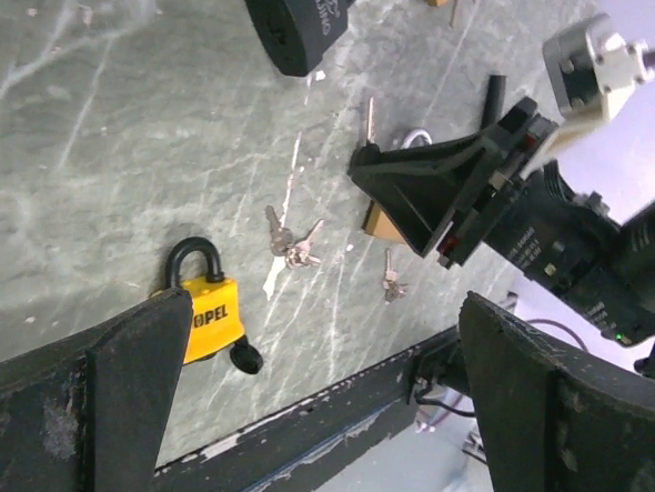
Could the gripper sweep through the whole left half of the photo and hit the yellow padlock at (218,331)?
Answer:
yes
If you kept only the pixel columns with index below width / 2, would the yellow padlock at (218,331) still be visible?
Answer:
yes
